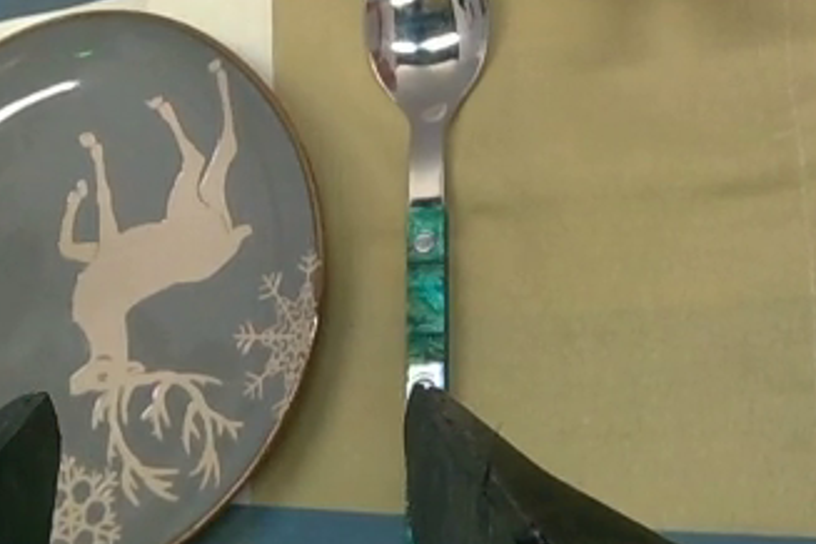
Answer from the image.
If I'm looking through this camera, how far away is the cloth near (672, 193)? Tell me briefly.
I'd say 28.7 centimeters.
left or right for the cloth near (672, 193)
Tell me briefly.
Pretty sure it's right.
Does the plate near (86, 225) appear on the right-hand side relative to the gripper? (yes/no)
no
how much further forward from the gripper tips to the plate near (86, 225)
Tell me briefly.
17.2 centimeters ahead.
